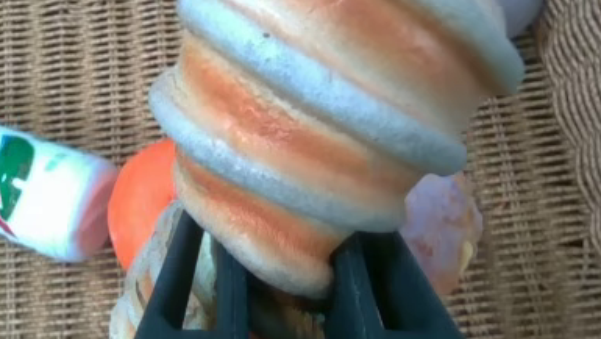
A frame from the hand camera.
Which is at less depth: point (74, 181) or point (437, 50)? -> Point (437, 50)
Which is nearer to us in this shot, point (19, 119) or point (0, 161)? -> Point (0, 161)
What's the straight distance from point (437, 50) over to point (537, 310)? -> Around 221 mm
